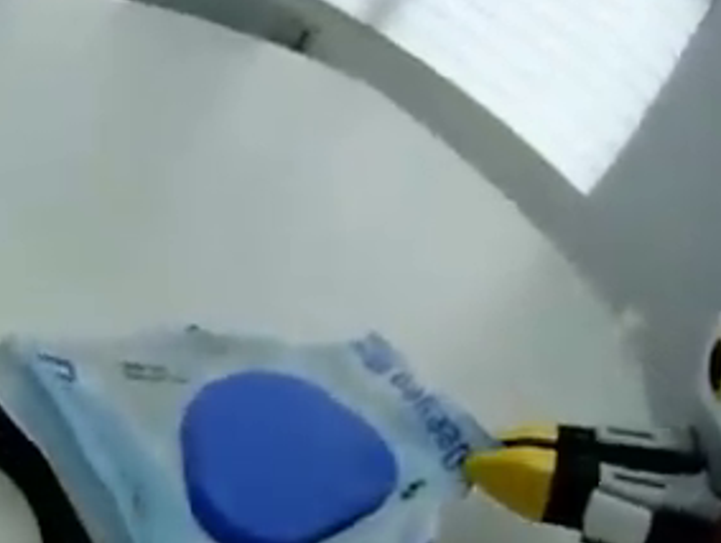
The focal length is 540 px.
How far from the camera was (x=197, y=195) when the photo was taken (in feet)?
1.05

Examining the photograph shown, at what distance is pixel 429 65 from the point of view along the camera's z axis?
7.025ft

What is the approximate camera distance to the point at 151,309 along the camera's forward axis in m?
0.22

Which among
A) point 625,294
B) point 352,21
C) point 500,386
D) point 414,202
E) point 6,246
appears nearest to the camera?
point 6,246

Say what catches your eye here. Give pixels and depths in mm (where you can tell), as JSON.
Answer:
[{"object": "clear plastic packet", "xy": [268, 472]}, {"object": "white table", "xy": [141, 141], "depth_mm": 336}]

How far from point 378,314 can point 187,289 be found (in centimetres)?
12.7

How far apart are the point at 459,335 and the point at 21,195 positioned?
297mm

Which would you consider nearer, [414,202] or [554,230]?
[414,202]

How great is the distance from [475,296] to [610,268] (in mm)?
1610

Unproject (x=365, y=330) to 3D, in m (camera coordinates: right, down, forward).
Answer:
(0.003, 0.033, 0.311)

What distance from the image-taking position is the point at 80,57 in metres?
0.41

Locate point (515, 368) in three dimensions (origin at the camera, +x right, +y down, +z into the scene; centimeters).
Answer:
(12.7, 7.0, 41.6)

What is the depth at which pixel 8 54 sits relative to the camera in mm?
350

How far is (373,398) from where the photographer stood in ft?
0.84

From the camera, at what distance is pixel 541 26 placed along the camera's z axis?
1.91 m

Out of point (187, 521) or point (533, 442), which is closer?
point (187, 521)

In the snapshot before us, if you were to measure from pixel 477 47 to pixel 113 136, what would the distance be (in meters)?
2.01

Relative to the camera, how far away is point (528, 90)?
77.23 inches
